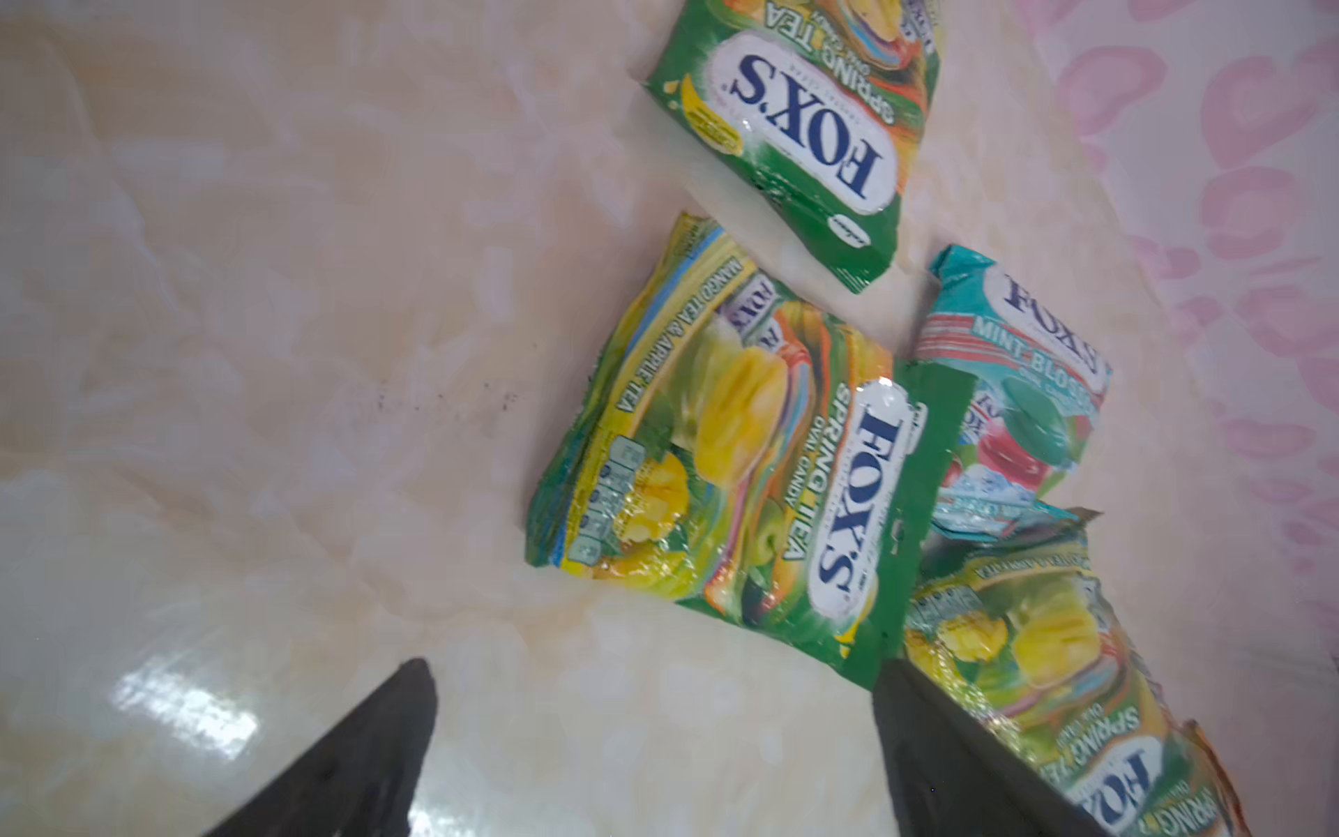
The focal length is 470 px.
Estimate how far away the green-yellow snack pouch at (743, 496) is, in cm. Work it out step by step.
Physical size: about 12.1 cm
Opposite edges: (701, 611), (814, 307)
Size in the image = sqrt((814 - 701)^2 + (611 - 307)^2) = 324 px
Depth = focal length * physical size / size in the image = 470 * 12.1 / 324 = 17.6 cm
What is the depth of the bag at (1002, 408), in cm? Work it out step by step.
Physical size: about 12.9 cm
Opposite edges: (975, 539), (1028, 292)
Size in the image = sqrt((1028 - 975)^2 + (539 - 292)^2) = 253 px
Depth = focal length * physical size / size in the image = 470 * 12.9 / 253 = 24.0 cm
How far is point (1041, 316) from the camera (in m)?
0.254
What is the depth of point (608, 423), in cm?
15.6
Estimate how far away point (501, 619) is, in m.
0.160
